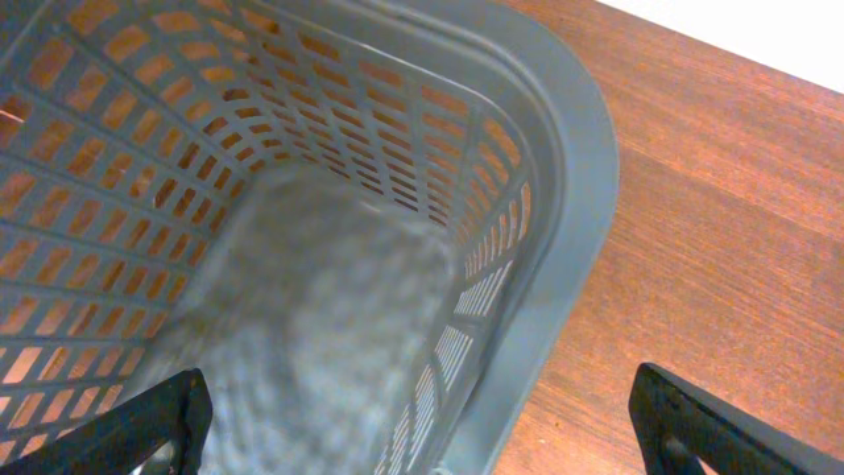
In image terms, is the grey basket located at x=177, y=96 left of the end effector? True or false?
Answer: true
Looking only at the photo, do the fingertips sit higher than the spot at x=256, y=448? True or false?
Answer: true
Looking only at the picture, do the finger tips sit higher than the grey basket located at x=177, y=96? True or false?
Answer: false
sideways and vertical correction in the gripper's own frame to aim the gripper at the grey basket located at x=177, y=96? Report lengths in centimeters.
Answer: left by 17.5 centimeters / up by 3.0 centimeters
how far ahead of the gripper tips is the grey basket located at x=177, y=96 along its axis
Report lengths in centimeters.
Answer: 24.4 centimeters
